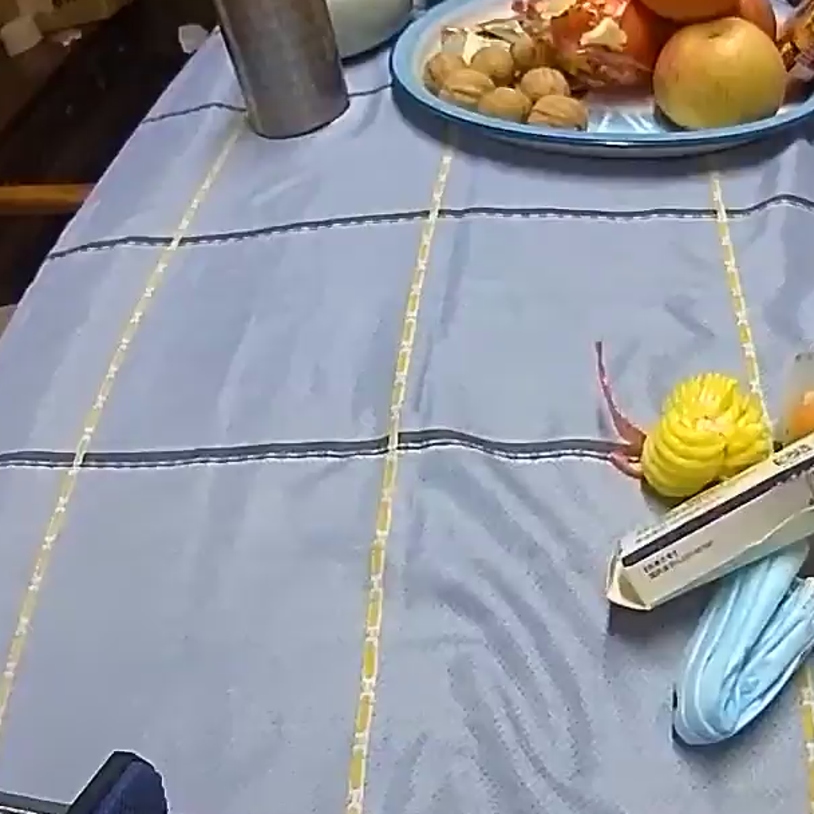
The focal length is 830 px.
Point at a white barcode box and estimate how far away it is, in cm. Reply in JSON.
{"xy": [774, 505], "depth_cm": 24.9}
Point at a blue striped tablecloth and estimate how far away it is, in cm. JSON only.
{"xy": [238, 605], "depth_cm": 30.6}
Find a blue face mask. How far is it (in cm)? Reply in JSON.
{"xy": [754, 659], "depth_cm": 25.0}
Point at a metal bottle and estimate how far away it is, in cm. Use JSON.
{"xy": [265, 3], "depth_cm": 42.3}
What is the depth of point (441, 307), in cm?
38.7
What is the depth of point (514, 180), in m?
0.443
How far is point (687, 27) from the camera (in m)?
0.423
